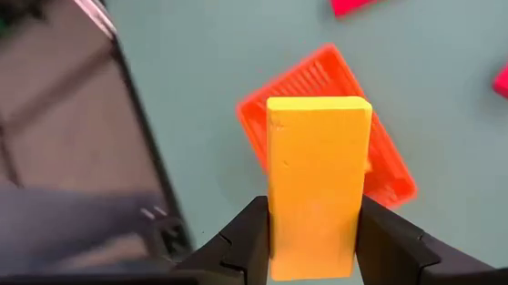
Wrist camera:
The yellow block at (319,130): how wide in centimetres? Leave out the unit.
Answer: 2.8
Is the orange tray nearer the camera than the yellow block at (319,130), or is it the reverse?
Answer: yellow block
